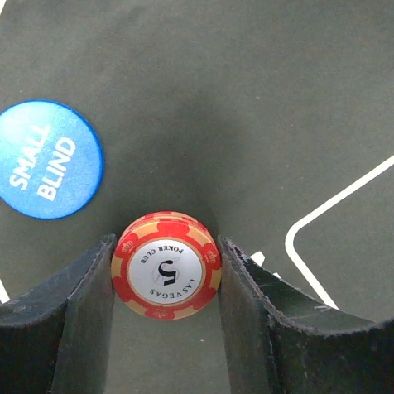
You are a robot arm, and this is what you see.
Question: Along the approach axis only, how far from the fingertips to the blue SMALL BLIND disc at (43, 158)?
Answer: 0.030 metres

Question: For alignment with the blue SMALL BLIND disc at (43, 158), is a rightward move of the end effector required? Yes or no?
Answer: No

